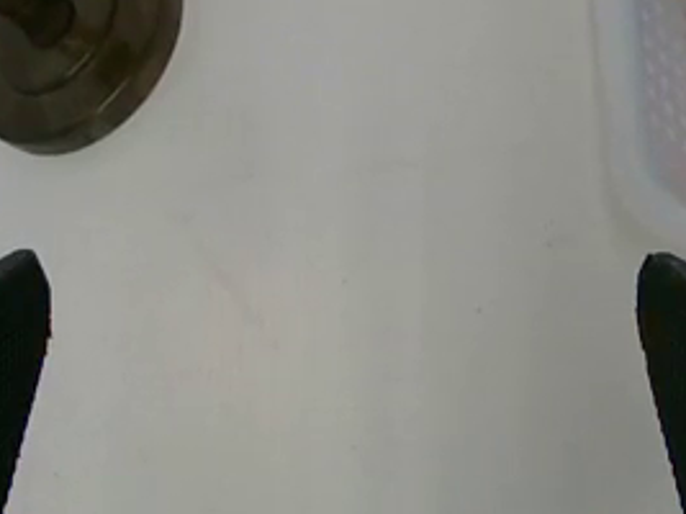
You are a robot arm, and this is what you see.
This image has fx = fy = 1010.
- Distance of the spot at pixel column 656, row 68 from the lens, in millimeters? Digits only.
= 361
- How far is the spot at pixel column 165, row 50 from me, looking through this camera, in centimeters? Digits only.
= 58.1
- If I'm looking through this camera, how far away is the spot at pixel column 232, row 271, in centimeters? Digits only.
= 52.4
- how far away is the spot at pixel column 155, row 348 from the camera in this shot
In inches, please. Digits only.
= 20.9
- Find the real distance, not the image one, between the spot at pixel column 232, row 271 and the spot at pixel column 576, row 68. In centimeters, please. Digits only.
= 20.1
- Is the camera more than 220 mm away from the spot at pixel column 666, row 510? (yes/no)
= Yes.
